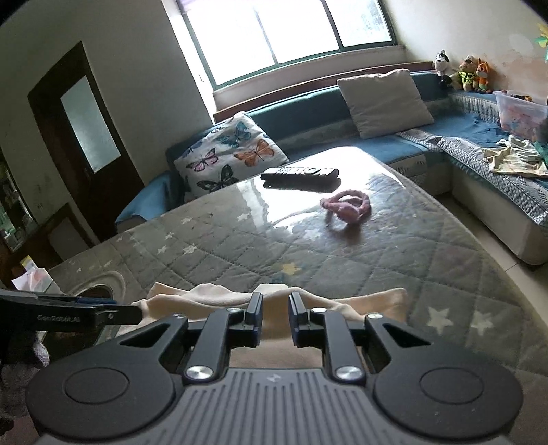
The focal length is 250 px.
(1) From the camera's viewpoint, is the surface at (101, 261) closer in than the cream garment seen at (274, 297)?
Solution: no
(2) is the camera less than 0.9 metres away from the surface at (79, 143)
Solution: no
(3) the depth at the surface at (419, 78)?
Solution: 1.43 metres
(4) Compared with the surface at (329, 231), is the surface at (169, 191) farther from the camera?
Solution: yes
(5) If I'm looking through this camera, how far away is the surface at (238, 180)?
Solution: 1.46 metres
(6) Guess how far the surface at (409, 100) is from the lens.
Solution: 1.42 metres
